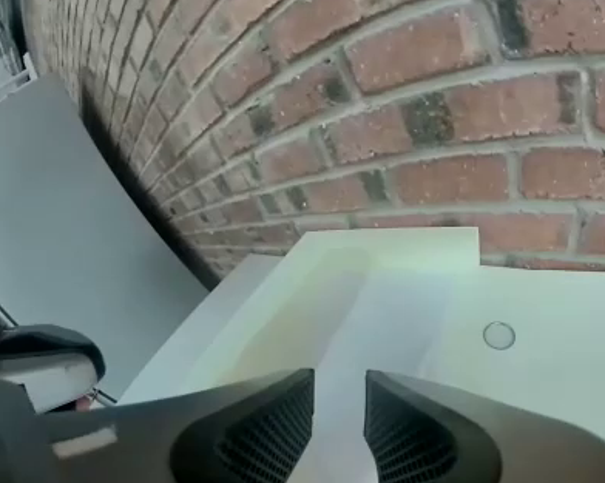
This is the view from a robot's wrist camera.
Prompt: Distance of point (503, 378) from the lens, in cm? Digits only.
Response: 12.4

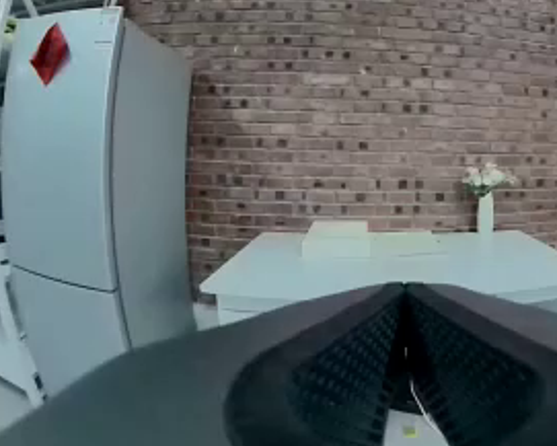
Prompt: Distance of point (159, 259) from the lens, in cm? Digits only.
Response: 132.2

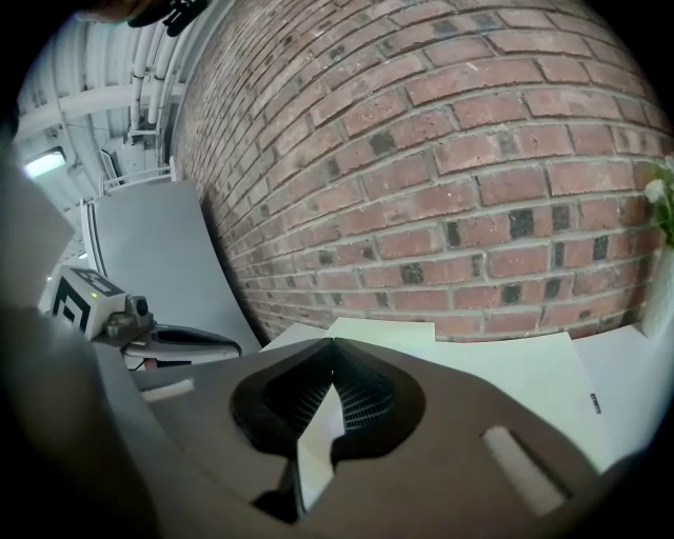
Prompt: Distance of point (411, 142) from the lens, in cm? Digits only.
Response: 20.0

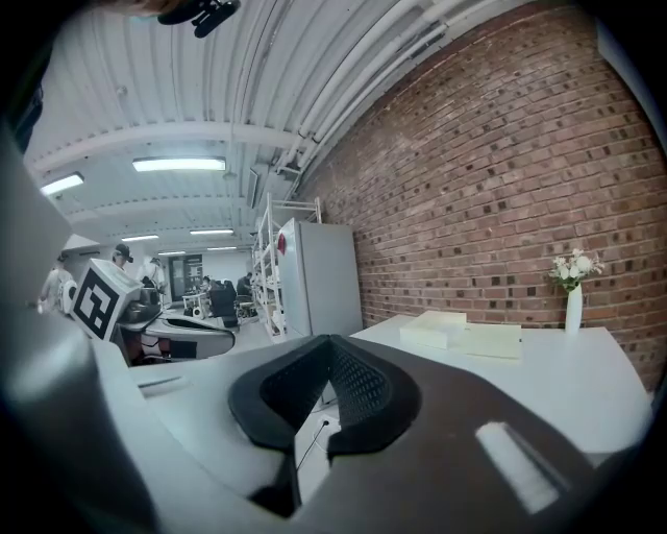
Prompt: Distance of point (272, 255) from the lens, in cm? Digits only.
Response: 150.8

